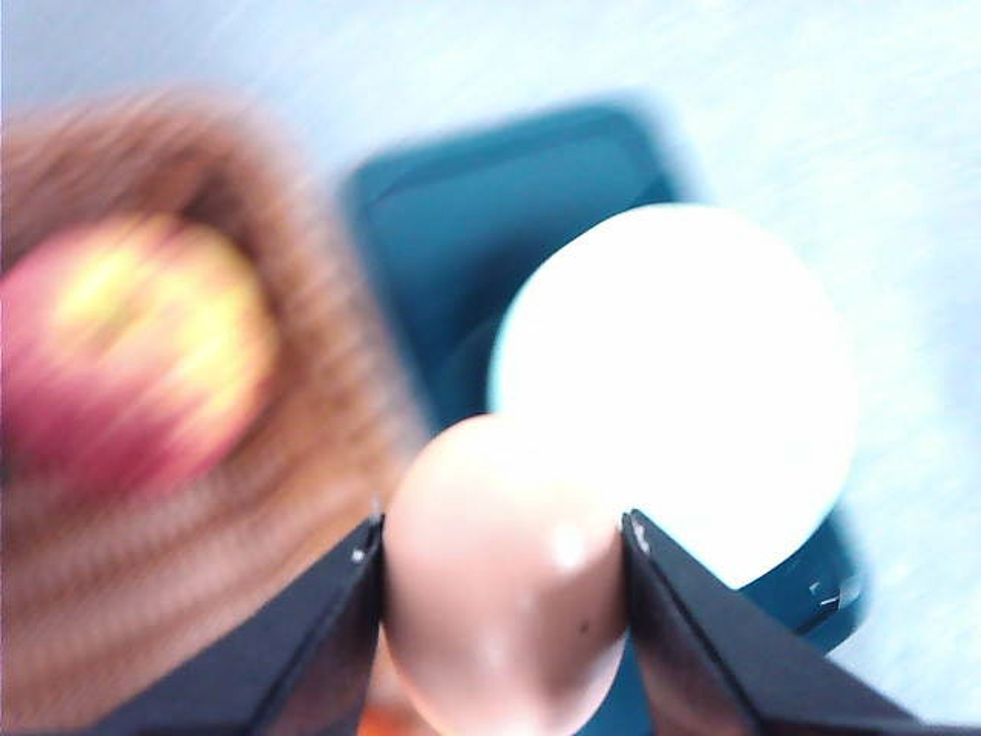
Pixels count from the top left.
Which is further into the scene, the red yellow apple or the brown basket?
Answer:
The brown basket.
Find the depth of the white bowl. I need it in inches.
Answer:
11.5 inches.
